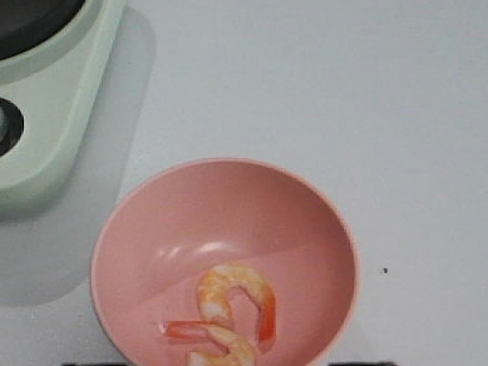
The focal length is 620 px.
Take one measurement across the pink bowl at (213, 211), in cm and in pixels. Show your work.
Actual size: about 13.0 cm
Edges: (109, 219), (339, 334)
Size in pixels = sqrt((339 - 109)^2 + (334 - 219)^2) = 257 px
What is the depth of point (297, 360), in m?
0.313
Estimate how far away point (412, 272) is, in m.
0.370
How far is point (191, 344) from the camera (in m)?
0.337
